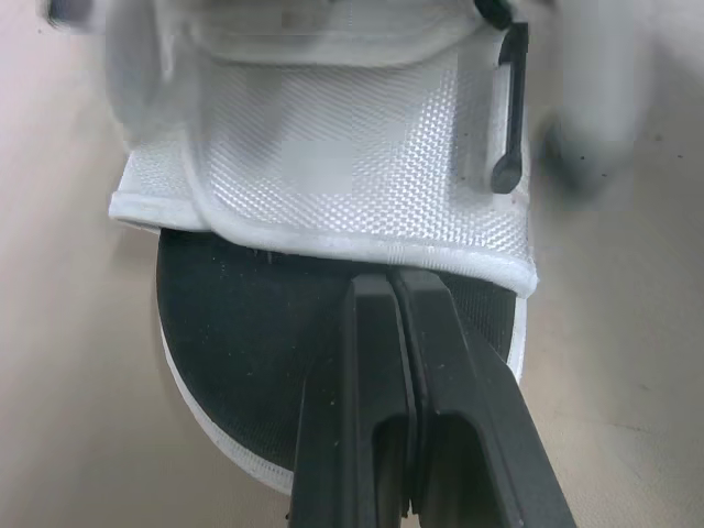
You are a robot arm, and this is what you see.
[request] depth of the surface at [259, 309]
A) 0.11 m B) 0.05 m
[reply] A
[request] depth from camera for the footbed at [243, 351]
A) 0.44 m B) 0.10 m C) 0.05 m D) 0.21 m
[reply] B
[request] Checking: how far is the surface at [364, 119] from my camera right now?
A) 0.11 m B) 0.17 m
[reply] A
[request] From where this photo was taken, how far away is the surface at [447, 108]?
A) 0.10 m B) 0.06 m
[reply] A
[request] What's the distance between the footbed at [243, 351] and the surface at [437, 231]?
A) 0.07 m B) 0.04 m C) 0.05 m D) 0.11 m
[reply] C
